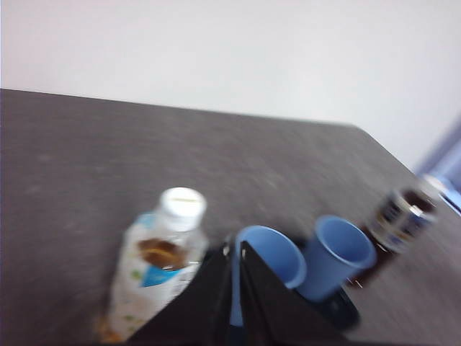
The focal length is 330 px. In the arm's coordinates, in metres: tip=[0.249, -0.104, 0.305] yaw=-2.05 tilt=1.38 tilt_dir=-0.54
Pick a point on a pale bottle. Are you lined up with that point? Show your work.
Pale bottle: pixel (160, 263)
Going straight down, the gripper lands: below the picture
Gap right in the picture ≈ -0.025 m
Gap up in the picture ≈ 0.078 m
Picture right, in the arm's axes = (cos(yaw), sin(yaw)) = (cos(-2.05), sin(-2.05)) = (-0.461, -0.887)
Picture up, in the arm's axes = (-sin(yaw), cos(yaw)) = (0.887, -0.461)
Move = gap right × picture right + gap up × picture up = -0.025 × (-0.461, -0.887) + 0.078 × (0.887, -0.461) = (0.081, -0.014) m
New position = tip + move = (0.249, -0.104) + (0.081, -0.014) = (0.330, -0.118) m
Length of the move = √(0.081² + (-0.014)²) = 0.082 m
Lined up (within 0.02 m)? 0.082 ≥ 0.02, so no
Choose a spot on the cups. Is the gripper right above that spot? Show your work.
Cups: pixel (270, 252)
Going straight down, the gripper lands: below the picture
Gap right in the picture ≈ 0.104 m
Gap up in the picture ≈ 0.202 m
Picture right, in the arm's axes = (cos(yaw), sin(yaw)) = (cos(-2.05), sin(-2.05)) = (-0.461, -0.887)
Picture up, in the arm's axes = (-sin(yaw), cos(yaw)) = (0.887, -0.461)
Move = gap right × picture right + gap up × picture up = 0.104 × (-0.461, -0.887) + 0.202 × (0.887, -0.461) = (0.131, -0.185) m
New position = tip + move = (0.249, -0.104) + (0.131, -0.185) = (0.380, -0.289) m
Length of the move = √(0.131² + (-0.185)²) = 0.227 m
Lined up (within 0.02 m)? 0.227 ≥ 0.02, so no
